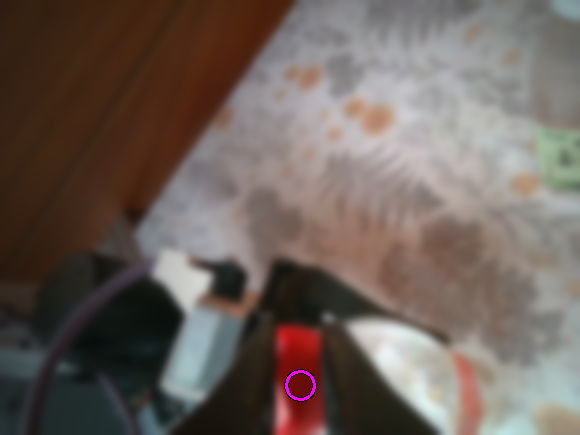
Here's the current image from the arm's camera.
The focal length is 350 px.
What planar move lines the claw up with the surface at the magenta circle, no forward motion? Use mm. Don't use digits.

right by one millimetre / down by fourteen millimetres

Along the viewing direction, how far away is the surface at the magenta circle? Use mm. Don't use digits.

ninety-nine millimetres

